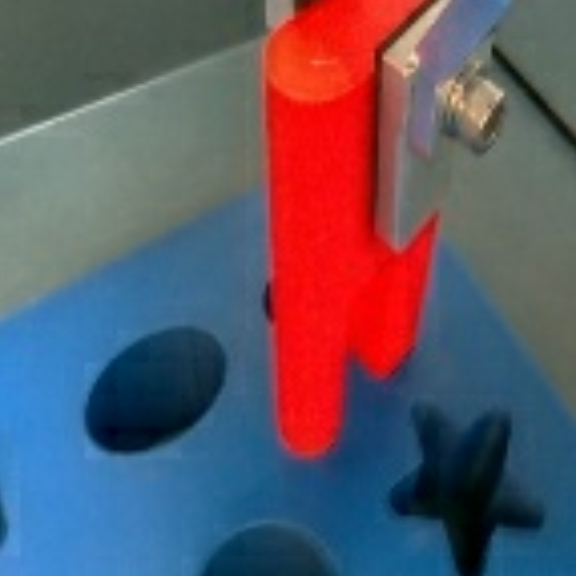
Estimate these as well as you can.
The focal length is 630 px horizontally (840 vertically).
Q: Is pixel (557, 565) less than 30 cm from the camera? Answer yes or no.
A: yes
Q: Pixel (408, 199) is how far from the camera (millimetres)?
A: I'd estimate 133 mm.
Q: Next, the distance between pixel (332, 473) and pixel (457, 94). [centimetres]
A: 10 cm
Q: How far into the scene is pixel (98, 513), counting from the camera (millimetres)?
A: That's 181 mm.
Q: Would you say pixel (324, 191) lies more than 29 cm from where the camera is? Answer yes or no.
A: no
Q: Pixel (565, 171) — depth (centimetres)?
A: 32 cm or so.
